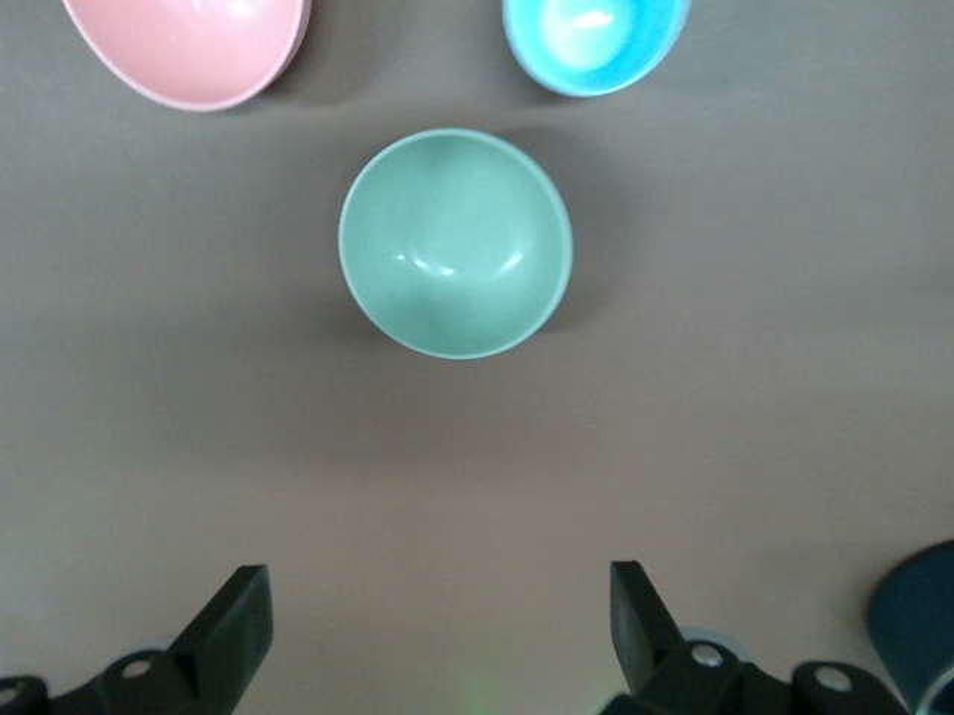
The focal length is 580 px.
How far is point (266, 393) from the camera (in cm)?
45.2
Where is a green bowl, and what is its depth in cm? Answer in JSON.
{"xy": [455, 242], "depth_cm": 36.9}
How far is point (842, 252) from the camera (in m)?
0.353
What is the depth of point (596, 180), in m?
0.355
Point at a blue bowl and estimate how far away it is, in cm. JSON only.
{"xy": [585, 48], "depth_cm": 31.9}
